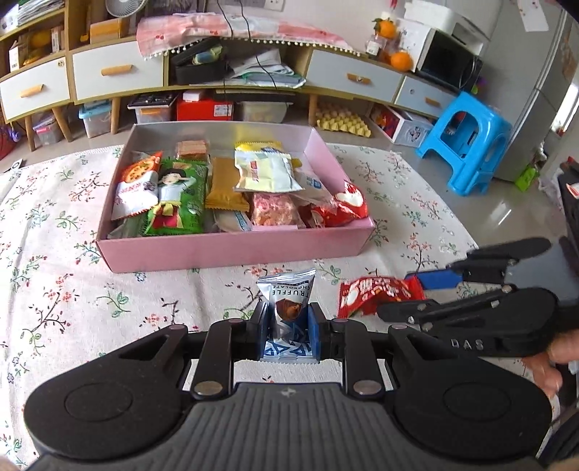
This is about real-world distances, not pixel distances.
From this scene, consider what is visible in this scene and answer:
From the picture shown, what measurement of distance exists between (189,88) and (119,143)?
34.3cm

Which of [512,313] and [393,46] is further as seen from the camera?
[393,46]

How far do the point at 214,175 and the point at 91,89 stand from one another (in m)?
0.91

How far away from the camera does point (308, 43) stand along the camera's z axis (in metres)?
0.80

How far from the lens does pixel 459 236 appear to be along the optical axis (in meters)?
0.35

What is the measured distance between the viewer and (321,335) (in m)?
0.10

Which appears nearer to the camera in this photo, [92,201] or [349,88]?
[92,201]

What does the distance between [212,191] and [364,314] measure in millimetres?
176

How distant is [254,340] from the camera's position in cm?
9.7

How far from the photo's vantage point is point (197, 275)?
0.738ft

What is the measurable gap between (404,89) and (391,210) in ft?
3.50

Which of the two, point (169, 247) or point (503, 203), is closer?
point (169, 247)

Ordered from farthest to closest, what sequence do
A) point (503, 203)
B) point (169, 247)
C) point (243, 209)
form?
1. point (503, 203)
2. point (243, 209)
3. point (169, 247)

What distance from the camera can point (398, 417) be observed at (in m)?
0.05

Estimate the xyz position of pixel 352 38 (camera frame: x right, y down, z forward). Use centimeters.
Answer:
(31.9, -101.6, 100.0)

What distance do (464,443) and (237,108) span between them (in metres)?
1.17

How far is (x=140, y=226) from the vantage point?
0.21m

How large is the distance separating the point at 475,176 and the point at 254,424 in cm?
140.9

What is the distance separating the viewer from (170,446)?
0.127ft

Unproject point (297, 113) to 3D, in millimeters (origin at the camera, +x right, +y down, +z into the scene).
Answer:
(48, -624, 1162)

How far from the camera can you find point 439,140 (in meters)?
1.13

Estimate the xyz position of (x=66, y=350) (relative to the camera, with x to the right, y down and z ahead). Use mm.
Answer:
(-177, 83, 149)

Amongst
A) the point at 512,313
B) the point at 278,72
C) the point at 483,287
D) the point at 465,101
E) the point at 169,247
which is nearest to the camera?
the point at 512,313
